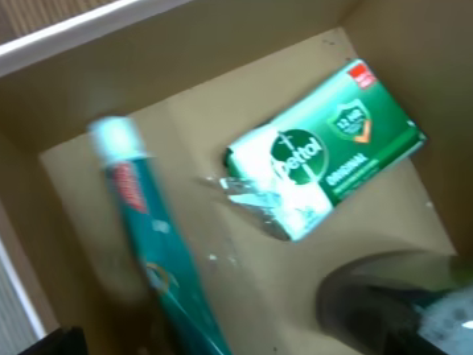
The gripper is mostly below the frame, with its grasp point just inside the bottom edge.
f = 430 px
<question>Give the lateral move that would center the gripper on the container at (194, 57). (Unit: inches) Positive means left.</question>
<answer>0.6</answer>
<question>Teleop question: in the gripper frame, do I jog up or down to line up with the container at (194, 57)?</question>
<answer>up</answer>
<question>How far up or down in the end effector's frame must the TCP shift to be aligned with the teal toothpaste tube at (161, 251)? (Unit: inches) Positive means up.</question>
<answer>-1.3</answer>
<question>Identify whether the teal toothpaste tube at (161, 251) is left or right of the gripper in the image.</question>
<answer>left</answer>
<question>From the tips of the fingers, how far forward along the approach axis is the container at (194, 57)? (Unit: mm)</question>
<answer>122</answer>
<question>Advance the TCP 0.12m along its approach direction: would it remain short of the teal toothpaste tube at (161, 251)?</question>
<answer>Nope.</answer>
